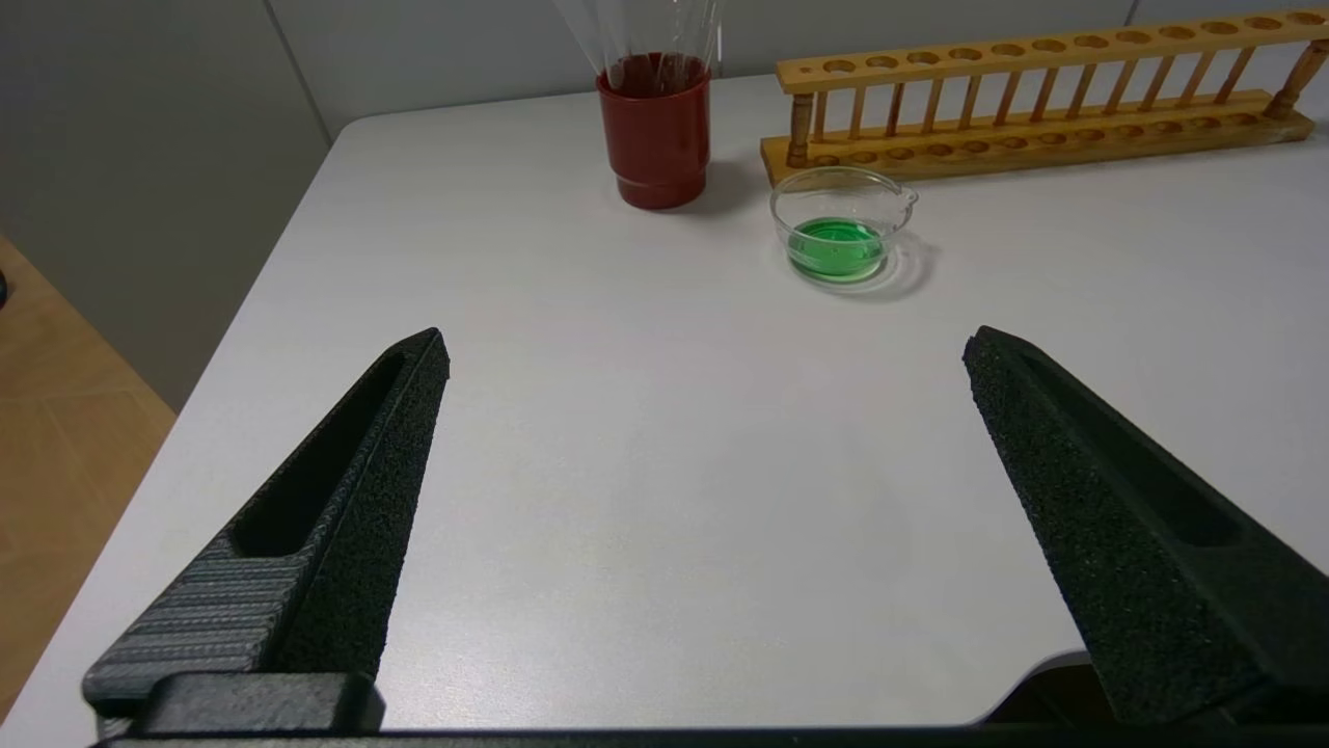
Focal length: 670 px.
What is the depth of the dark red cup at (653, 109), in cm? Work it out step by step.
True size ~ 10.8 cm
Edges: (653, 53), (653, 208)
Apparent size = 208 - 53 = 155 px
Distance = focal length * true size / apparent size = 670 * 10.8 / 155 = 46.7 cm
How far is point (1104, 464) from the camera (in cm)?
8.6
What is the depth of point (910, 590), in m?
0.29
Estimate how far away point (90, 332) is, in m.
1.90
